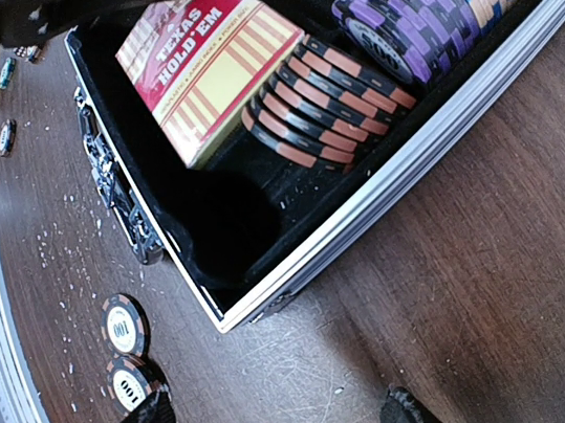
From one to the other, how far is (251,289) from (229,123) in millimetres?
58

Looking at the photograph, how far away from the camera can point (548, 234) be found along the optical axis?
9.2 centimetres

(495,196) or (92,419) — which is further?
(92,419)

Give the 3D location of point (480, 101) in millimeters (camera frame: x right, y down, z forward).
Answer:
(54, -30, 84)

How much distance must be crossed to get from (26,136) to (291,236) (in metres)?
0.294

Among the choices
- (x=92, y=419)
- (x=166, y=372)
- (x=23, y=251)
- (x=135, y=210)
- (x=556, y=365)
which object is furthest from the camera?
(x=23, y=251)

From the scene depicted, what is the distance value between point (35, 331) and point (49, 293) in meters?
0.052

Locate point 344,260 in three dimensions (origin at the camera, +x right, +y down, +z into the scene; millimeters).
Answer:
(22, 17, 124)

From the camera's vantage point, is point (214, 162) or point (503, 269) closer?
point (503, 269)

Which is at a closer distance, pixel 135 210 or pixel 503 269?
pixel 503 269

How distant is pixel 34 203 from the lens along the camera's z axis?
0.793ft

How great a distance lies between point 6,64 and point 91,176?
0.937ft

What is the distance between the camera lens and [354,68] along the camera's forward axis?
83 millimetres

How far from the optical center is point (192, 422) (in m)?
0.151

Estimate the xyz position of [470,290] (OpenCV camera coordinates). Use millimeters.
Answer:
(62, 25, 103)

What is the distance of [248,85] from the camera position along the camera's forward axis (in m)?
0.118

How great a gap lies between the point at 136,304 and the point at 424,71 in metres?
0.167

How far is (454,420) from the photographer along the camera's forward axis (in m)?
0.100

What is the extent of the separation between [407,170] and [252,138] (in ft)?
0.199

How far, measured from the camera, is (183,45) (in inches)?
5.30

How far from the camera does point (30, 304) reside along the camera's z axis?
0.238 m

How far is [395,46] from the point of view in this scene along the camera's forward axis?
80 millimetres

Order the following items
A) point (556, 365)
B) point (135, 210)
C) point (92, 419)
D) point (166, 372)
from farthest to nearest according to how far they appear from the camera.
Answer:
point (92, 419) > point (166, 372) > point (135, 210) > point (556, 365)
